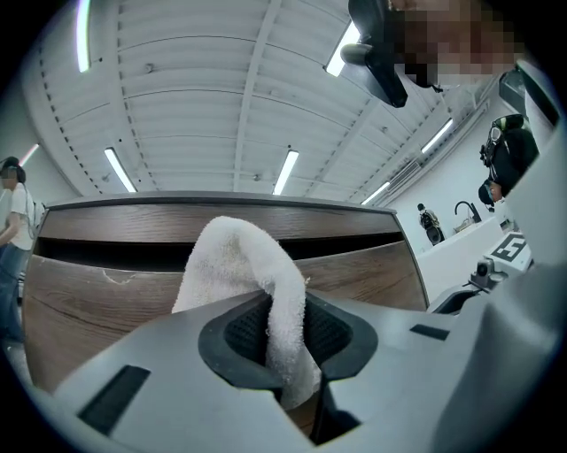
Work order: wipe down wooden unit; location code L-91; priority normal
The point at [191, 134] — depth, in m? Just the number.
1.69

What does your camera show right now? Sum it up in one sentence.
A gripper with dark, textured jaws holds a white cloth in front of a dark wood-grain piece of furniture, with people around a bright room that has a white ceiling and strip lights.

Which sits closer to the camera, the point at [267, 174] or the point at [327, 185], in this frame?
point at [267, 174]

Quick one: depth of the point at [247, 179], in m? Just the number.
2.92

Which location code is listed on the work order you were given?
L-91

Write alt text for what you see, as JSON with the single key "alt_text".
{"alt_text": "Fisheye view of a gripper pinching a white cloth beside dark wood-grain furniture under a white ceiling with strip lights"}

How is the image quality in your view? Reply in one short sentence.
The scene is brightly lit and mostly clear, with strong fisheye distortion and dark corners.

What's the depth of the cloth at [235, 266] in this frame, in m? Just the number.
0.09

